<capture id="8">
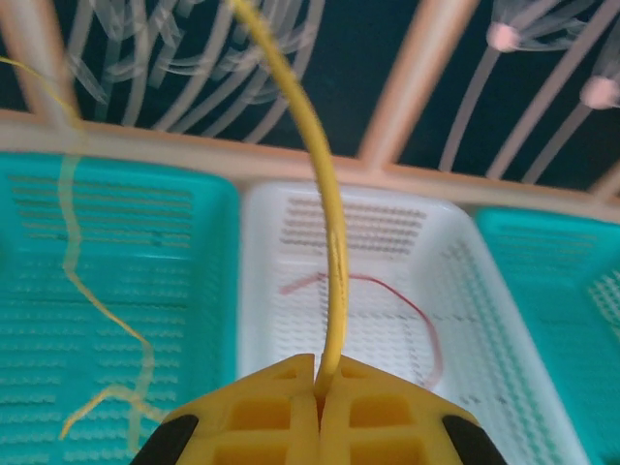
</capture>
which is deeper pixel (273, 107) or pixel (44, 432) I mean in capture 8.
Pixel (273, 107)
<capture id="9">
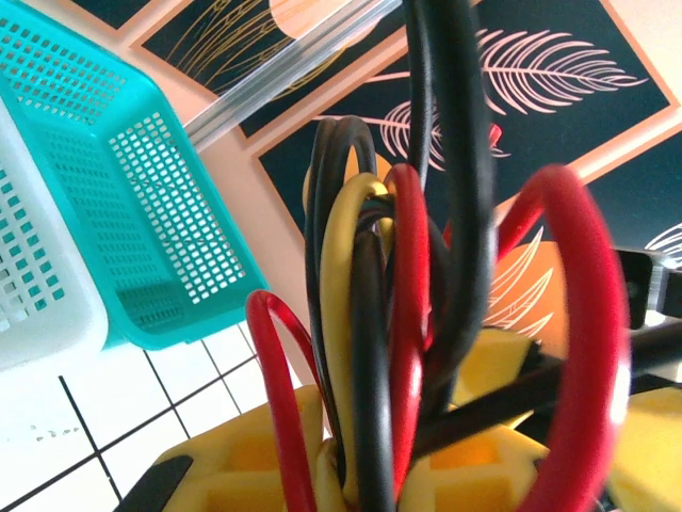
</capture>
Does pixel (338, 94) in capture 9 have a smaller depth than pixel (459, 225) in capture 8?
No
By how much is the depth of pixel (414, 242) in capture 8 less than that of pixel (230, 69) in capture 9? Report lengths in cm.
23.4 cm
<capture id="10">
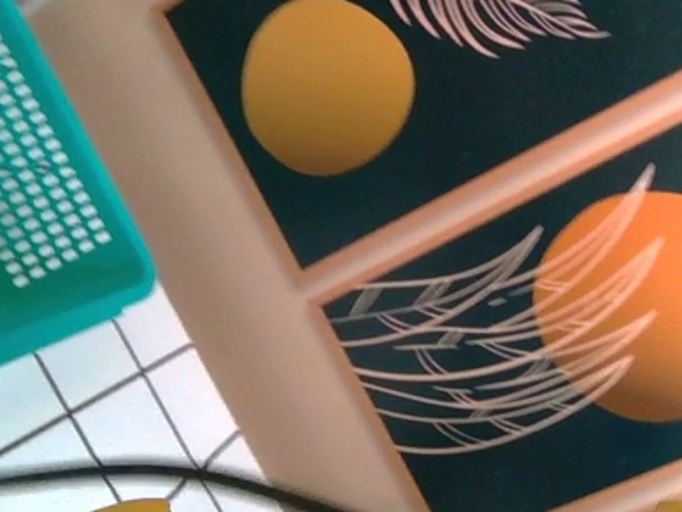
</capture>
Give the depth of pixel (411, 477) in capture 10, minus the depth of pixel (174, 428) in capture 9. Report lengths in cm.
31.9 cm
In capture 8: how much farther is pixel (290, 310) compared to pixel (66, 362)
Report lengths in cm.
Approximately 8.6 cm
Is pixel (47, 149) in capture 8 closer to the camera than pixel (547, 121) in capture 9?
Yes
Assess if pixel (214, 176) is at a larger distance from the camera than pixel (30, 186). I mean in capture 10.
Yes
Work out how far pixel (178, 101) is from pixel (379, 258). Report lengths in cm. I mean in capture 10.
Approximately 27.3 cm
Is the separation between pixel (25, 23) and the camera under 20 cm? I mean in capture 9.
No
